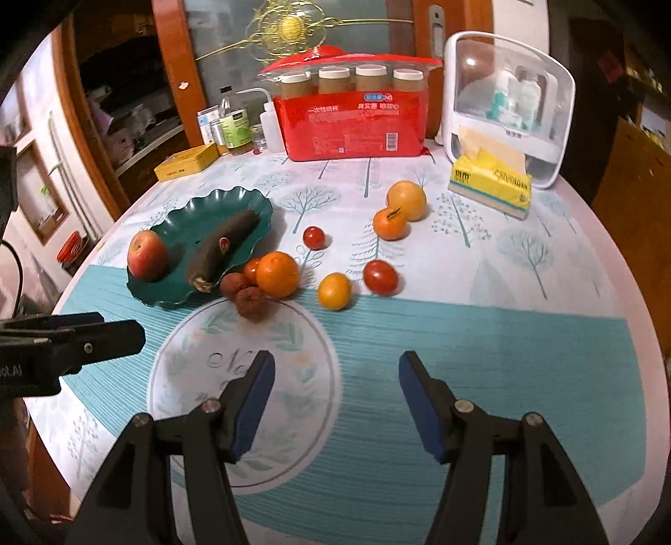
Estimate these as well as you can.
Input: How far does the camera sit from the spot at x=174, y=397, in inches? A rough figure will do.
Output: I'd estimate 8 inches.
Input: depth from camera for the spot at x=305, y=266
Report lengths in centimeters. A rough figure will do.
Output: I'd say 29 centimeters.
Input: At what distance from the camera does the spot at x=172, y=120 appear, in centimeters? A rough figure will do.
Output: I'd say 126 centimeters.
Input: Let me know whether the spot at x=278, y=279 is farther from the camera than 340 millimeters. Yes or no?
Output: No.
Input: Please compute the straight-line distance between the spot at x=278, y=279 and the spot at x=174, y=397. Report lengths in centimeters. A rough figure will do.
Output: That's roughly 16 centimeters.
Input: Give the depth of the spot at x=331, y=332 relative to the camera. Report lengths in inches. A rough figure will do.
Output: Estimated at 9 inches.
